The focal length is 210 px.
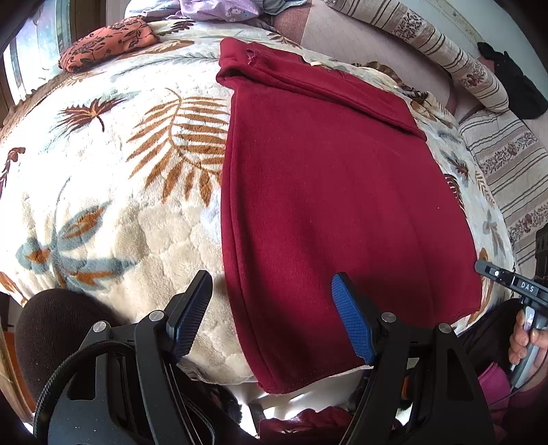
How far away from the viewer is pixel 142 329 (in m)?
0.06

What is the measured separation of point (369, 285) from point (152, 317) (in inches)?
5.51

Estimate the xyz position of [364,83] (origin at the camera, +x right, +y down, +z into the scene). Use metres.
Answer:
(0.222, -0.334, 0.380)

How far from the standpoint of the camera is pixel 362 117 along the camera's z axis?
0.28m

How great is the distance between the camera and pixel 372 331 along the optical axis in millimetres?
66

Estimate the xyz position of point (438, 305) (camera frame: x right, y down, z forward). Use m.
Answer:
(0.159, 0.077, 0.143)

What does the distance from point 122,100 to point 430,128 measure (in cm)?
67.1

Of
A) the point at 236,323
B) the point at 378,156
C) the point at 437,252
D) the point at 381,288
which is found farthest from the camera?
the point at 378,156

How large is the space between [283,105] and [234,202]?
0.525 ft

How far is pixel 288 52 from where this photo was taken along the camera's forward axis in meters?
0.34

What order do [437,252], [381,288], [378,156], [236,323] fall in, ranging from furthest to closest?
1. [378,156]
2. [437,252]
3. [381,288]
4. [236,323]

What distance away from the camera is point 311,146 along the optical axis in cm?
19.6

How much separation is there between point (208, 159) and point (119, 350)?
5.81 inches

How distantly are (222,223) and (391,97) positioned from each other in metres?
0.46

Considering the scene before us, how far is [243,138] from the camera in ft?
0.57

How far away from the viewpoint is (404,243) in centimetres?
16.5

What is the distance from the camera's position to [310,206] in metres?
0.16

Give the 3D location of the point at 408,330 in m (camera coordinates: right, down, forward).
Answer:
(0.054, 0.042, 0.062)

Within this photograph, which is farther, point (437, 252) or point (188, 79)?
point (188, 79)

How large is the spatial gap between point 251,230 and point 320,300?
6.4cm

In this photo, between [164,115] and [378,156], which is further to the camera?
[378,156]

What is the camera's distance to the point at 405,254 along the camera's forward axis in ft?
0.52

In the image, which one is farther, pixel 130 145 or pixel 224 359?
pixel 130 145
